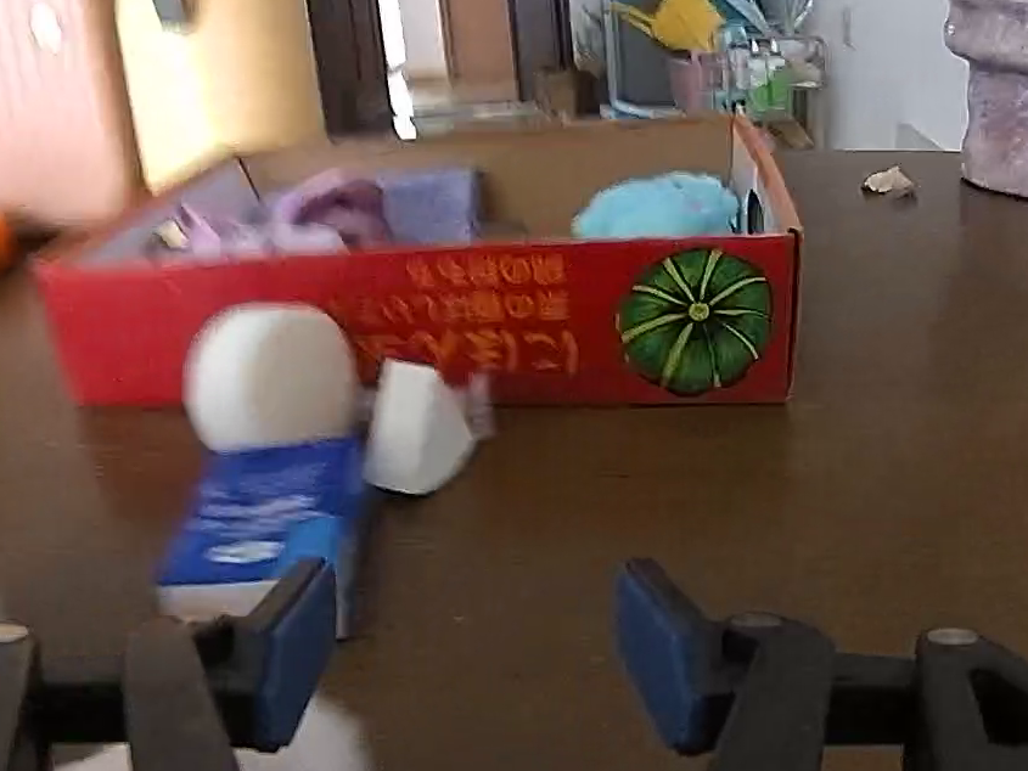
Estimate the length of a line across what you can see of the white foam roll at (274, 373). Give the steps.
True size ≈ 6.4 cm
Opposite edges: (185, 384), (353, 365)
Apparent size = √((353 - 185)² + (384 - 365)²) = 169 px
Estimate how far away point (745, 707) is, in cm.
8.1
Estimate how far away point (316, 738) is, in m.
0.219
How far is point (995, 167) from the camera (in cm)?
56.6
